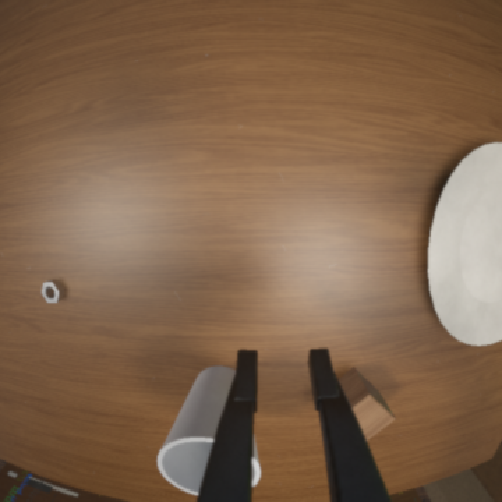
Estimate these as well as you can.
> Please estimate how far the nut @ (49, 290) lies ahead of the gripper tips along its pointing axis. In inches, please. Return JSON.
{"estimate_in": 3.3}
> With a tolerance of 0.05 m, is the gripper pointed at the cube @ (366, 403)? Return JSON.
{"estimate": false}
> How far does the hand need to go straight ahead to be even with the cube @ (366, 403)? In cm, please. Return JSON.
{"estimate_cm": 2.9}
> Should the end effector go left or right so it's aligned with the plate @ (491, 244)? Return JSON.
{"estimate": "right"}
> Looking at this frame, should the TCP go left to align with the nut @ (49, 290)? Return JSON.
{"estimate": true}
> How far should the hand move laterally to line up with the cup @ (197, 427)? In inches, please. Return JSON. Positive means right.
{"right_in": -2.0}
